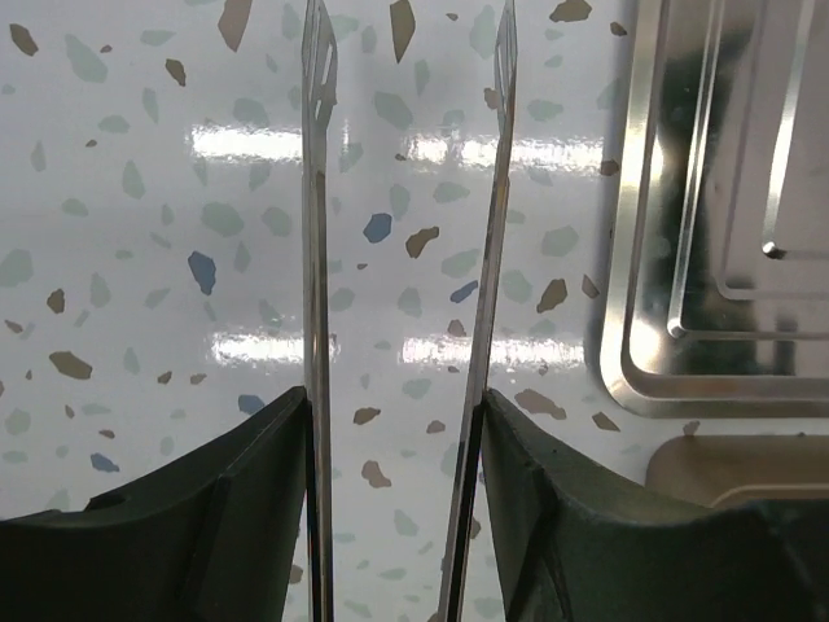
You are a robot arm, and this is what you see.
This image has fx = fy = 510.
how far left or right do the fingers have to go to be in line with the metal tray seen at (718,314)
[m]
Right: 0.167 meters
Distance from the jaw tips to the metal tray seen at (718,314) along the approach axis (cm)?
9.8 centimeters
